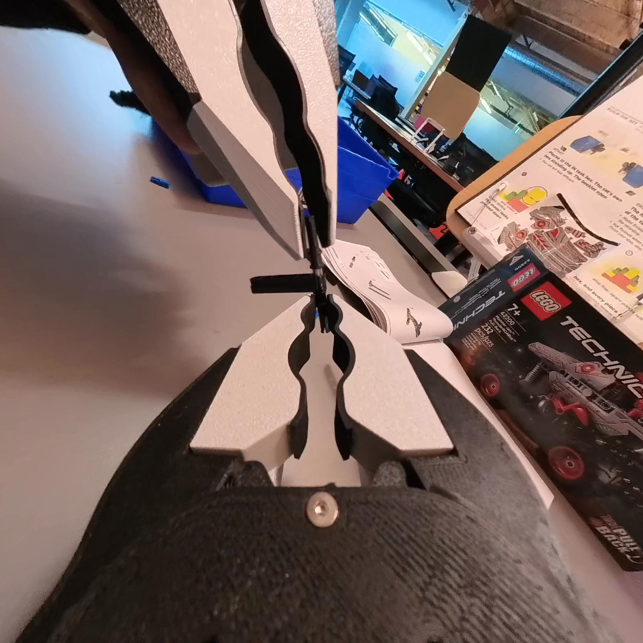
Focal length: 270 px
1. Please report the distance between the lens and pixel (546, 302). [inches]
10.9
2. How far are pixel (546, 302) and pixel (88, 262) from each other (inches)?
15.7
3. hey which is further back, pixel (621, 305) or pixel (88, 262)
pixel (621, 305)
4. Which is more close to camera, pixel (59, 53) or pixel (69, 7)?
pixel (69, 7)
